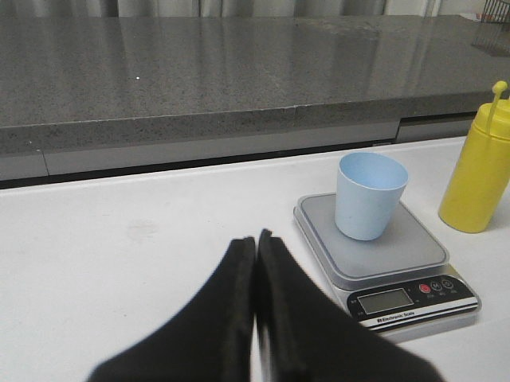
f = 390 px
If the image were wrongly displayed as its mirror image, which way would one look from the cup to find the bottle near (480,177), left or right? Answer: left
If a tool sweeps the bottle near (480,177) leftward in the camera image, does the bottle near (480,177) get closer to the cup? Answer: yes
